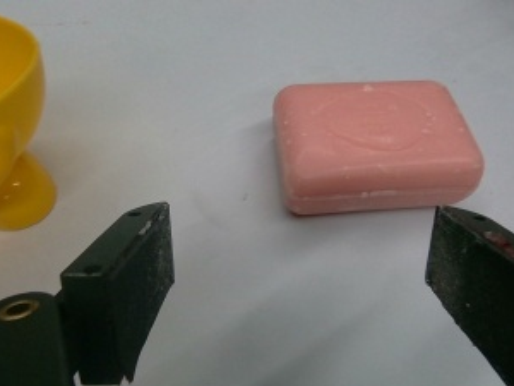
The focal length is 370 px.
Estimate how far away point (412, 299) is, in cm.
13.7
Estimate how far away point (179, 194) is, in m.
0.16
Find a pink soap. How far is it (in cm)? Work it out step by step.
Position in the image: (376, 141)
Opposite edges: (278, 151), (471, 137)
Size in the image = √((471 - 278)² + (151 - 137)²) = 194 px
True size ≈ 7.5 cm
Distance from the camera = focal length · true size / size in the image = 370 · 7.5 / 194 = 14.3 cm
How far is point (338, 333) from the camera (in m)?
0.13
